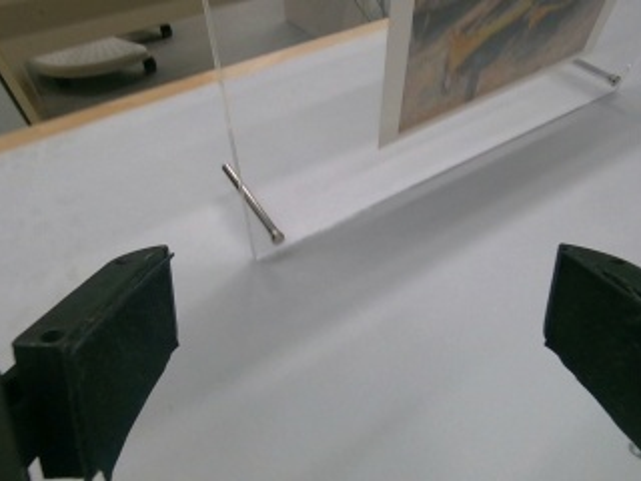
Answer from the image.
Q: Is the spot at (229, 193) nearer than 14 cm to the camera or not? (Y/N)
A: N
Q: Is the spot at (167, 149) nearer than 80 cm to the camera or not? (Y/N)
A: Y
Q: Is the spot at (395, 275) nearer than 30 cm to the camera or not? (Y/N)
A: Y
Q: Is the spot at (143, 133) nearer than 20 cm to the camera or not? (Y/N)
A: N
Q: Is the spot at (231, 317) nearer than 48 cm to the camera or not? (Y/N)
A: Y
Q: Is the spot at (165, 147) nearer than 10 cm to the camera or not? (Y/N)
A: N
